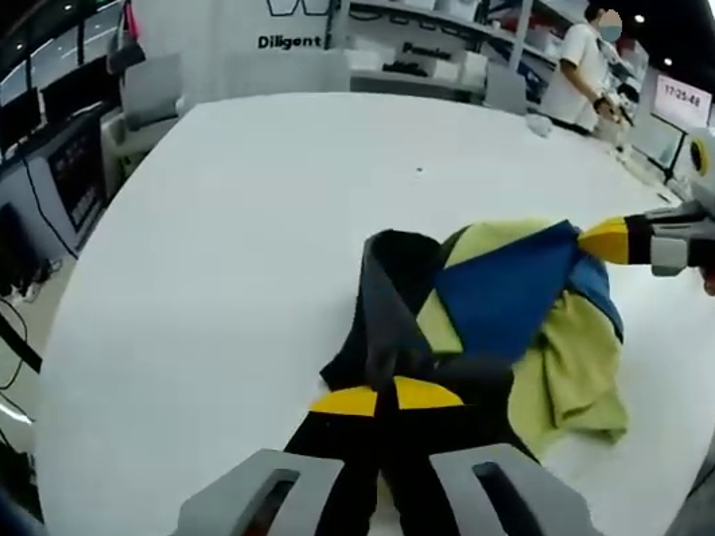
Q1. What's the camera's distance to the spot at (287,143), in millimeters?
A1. 451 mm

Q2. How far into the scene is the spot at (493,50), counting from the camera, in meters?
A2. 2.088 m

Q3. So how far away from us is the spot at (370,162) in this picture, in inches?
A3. 16.4 in

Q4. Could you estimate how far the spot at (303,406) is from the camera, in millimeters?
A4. 167 mm

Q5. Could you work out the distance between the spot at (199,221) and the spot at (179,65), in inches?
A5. 76.1 in

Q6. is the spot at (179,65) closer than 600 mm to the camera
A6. no

